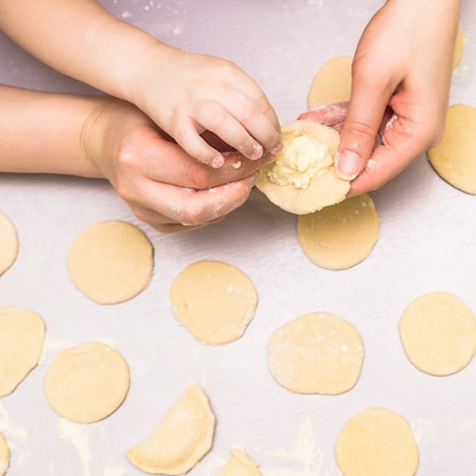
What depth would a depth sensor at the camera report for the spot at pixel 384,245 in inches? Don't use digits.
thirty-one inches
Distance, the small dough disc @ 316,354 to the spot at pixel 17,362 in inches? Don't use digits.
eight inches
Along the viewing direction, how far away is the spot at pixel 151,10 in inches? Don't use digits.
thirty-two inches
